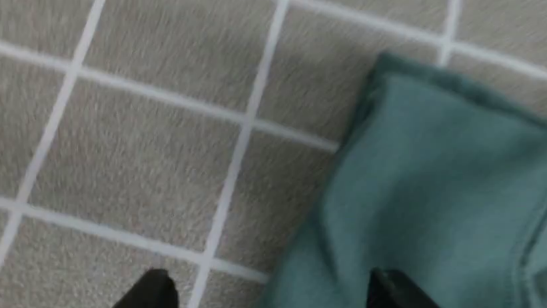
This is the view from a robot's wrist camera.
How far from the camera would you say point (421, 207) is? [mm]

It's about 167 millimeters away.

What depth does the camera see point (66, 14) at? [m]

Roughly 0.170 meters from the viewpoint.

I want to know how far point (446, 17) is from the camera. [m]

The depth is 0.186 meters.

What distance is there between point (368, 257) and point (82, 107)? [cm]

approx 8.8 centimeters

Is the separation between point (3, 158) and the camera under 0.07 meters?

no

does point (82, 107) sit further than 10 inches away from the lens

no

